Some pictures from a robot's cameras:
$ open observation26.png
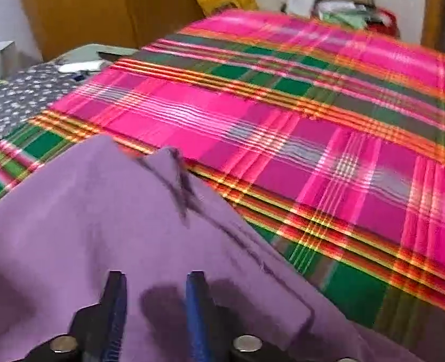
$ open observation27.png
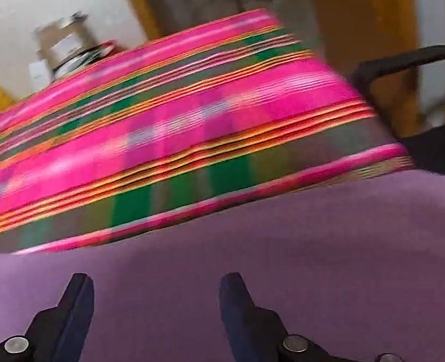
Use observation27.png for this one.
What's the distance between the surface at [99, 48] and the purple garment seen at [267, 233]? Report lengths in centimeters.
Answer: around 132.2 cm
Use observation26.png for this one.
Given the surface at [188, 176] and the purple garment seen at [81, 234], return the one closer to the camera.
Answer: the purple garment seen at [81, 234]
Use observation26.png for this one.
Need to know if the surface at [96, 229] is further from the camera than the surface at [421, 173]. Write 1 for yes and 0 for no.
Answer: 0
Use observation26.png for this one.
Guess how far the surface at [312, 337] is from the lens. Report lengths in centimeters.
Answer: around 13.2 cm
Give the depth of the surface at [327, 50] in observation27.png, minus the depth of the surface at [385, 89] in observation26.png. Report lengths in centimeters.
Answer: 127.9 cm
